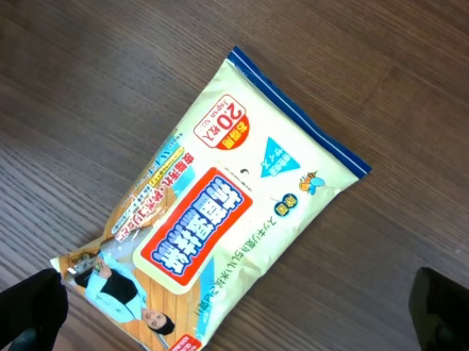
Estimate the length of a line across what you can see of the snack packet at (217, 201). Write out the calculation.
Actual size ≈ 20.9 cm
Opposite edges: (112, 319), (300, 110)
Size in the image = √((300 − 112)² + (319 − 110)²) = 281 px
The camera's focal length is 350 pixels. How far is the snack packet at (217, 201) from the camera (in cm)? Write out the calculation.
Depth = focal length × actual size ÷ size in the image = 350 × 20.9 ÷ 281 = 26.0 cm
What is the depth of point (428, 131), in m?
0.275
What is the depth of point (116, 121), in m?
0.281
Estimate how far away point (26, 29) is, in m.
0.274
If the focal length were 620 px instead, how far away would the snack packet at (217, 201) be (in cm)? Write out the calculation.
Depth = focal length × actual size ÷ size in the image = 620 × 20.9 ÷ 281 = 46.1 cm
